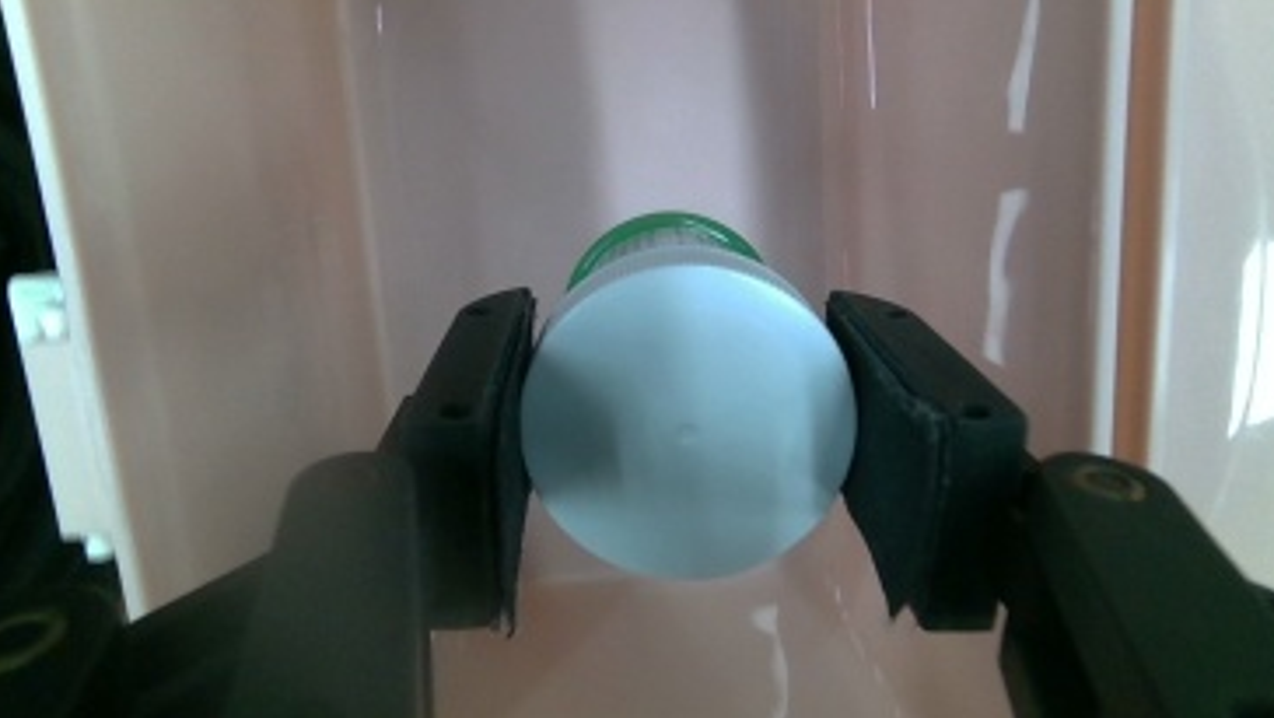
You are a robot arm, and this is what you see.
**Could a parallel gripper set to 1.8 centimeters close around the small bottle?
A: No
B: Yes**
A

**Tell me the distance from the viewpoint to the small bottle.
A: 4 centimeters
B: 9 centimeters**
B

